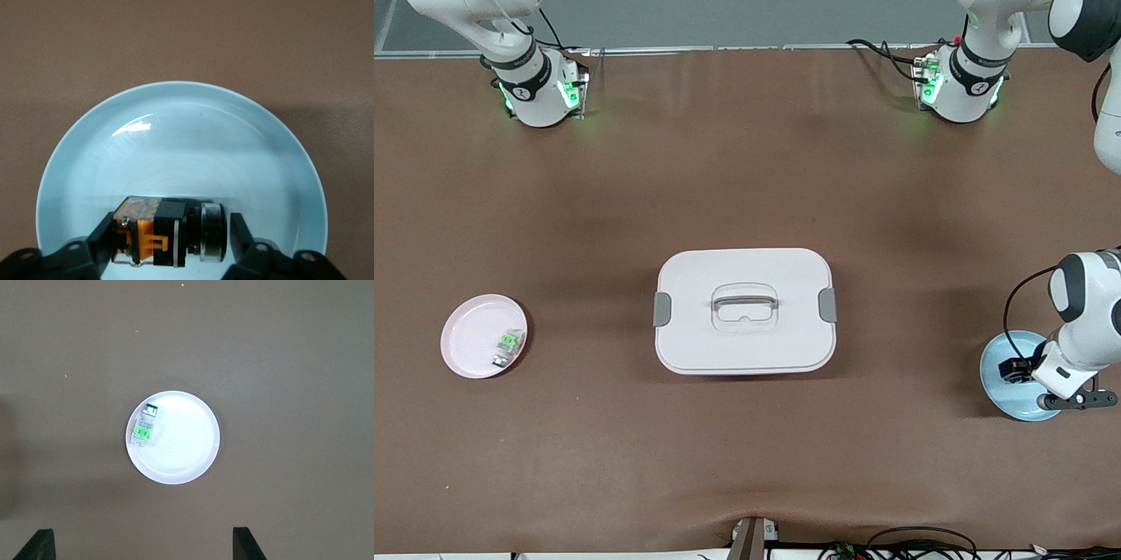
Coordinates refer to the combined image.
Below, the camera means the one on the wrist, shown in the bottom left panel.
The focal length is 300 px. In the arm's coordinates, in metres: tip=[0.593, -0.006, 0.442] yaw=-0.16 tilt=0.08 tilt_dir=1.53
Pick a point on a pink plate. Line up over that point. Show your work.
Pink plate: pixel (185, 450)
Spot straight below the gripper: (159, 446)
Offset right in the picture ≈ 0.052 m
Offset up in the picture ≈ -0.009 m
Picture right, in the arm's axes = (cos(yaw), sin(yaw)) = (cos(-0.16), sin(-0.16)) = (0.987, -0.159)
Picture up, in the arm's axes = (-sin(yaw), cos(yaw)) = (0.159, 0.987)
Move = offset right · picture right + offset up · picture up = 0.052 · (0.987, -0.159) + (-0.009) · (0.159, 0.987) = (0.050, -0.017) m
Target = tip + move = (0.593, -0.006) + (0.050, -0.017) = (0.643, -0.023) m
Distance to move = √(0.050² + (-0.017)²) = 0.053 m
Lined up before moving (within 0.02 m)? 0.053 ≥ 0.02, so no
